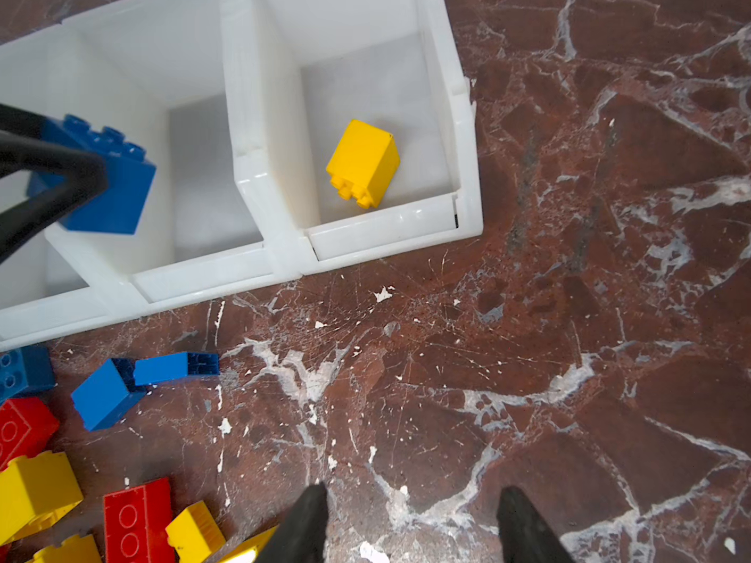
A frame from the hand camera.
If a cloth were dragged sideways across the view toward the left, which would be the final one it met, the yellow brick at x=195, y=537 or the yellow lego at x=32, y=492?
the yellow lego
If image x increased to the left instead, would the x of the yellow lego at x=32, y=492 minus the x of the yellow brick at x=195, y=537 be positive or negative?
positive
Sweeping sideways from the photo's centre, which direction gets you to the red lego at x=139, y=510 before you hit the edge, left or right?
left
